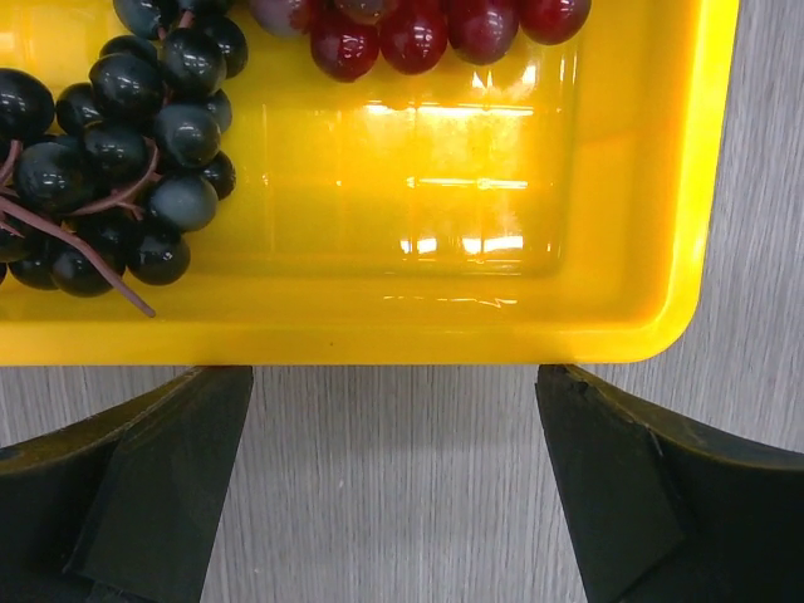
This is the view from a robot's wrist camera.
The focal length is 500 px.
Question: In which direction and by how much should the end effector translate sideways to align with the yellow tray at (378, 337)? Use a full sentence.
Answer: The lateral shift required before the jaws line up with the yellow tray at (378, 337) is 3 millimeters left.

